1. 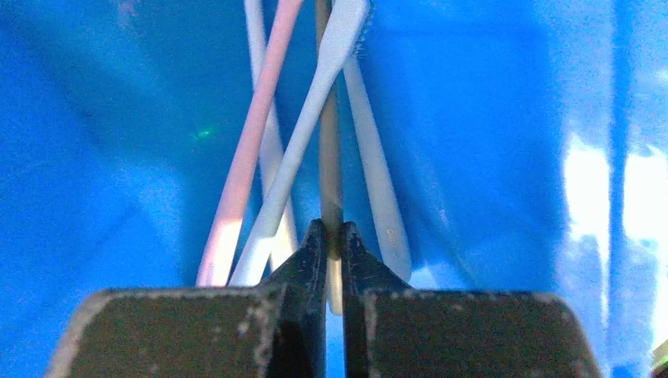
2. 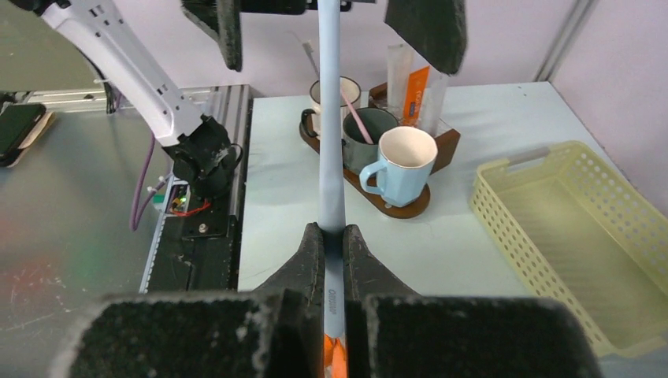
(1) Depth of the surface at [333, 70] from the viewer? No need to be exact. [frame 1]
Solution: 132mm
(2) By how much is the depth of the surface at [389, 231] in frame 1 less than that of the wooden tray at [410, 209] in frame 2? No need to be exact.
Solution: 385mm
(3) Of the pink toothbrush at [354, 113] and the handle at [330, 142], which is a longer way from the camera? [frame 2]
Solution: the pink toothbrush
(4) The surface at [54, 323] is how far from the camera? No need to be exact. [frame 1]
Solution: 107mm
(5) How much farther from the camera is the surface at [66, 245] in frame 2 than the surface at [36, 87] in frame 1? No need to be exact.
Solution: 420mm
